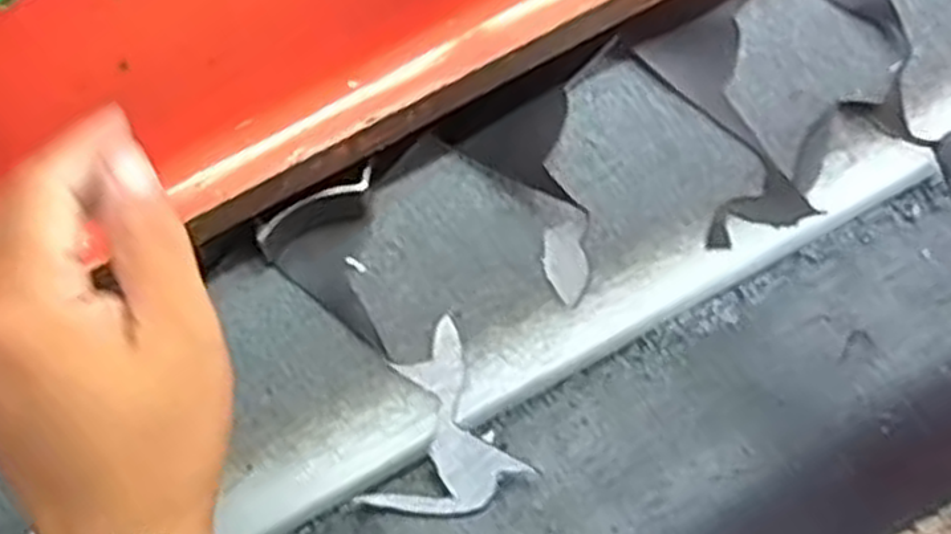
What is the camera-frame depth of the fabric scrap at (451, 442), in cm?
46.0
